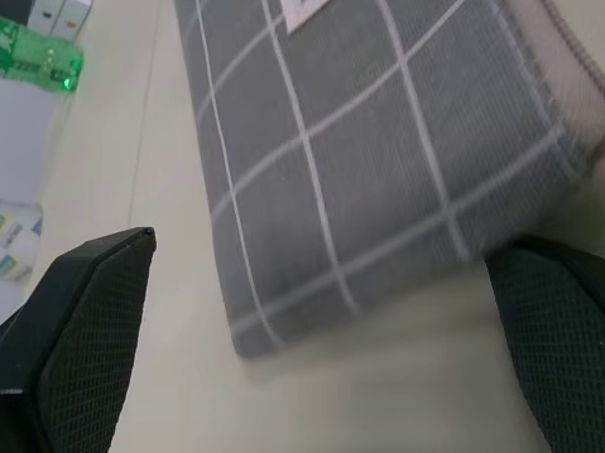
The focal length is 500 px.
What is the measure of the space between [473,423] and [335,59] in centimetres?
8.5

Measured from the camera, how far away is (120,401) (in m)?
0.083

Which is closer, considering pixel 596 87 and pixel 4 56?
pixel 596 87

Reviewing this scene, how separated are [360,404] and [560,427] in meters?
0.049

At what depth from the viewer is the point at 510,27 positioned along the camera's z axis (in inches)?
3.44

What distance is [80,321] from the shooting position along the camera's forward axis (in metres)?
0.066

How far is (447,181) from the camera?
0.091 metres

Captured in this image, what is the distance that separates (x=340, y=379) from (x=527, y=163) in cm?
7.0

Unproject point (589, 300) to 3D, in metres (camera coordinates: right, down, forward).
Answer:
(0.039, 0.010, 0.071)

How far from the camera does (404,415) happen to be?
0.109 metres

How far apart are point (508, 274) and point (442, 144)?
2.6cm

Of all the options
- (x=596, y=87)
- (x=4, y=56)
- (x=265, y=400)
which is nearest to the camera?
(x=596, y=87)

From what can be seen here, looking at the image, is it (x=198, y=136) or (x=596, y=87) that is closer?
(x=596, y=87)

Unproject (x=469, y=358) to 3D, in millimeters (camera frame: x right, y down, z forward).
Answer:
(32, 25, 99)

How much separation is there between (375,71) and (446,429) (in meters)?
0.076

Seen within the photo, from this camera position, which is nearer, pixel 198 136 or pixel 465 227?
pixel 465 227

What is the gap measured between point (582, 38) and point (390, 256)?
0.052 m

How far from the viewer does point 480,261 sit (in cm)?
9.9

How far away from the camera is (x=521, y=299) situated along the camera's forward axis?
0.285 ft

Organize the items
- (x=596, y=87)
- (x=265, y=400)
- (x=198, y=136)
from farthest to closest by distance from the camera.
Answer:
(x=198, y=136) > (x=265, y=400) > (x=596, y=87)

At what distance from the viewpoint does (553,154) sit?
7.9 centimetres

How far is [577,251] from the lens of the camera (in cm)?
8.3

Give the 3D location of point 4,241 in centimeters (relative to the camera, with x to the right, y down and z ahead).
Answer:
(-31.3, 1.6, 50.6)
